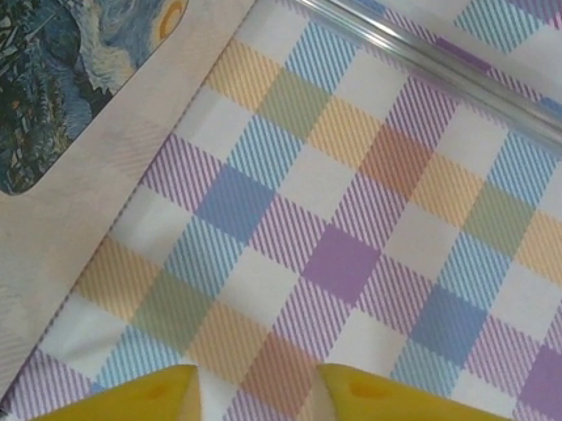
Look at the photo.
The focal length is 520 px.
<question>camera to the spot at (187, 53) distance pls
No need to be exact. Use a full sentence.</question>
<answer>From the look of it, the spot at (187, 53) is 22 inches from the camera.</answer>
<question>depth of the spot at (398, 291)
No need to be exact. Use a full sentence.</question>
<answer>In camera coordinates, the spot at (398, 291) has a depth of 30 inches.</answer>
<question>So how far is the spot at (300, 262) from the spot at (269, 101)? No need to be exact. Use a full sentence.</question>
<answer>The distance separating the spot at (300, 262) and the spot at (269, 101) is roughly 10 inches.</answer>
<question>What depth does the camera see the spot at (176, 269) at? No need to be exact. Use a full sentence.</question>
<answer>Seen from the camera, the spot at (176, 269) lies at a depth of 28 inches.</answer>
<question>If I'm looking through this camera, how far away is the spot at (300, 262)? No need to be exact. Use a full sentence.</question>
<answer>Measured from the camera, the spot at (300, 262) is 29 inches away.</answer>
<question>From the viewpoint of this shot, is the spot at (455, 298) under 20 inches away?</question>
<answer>No.</answer>
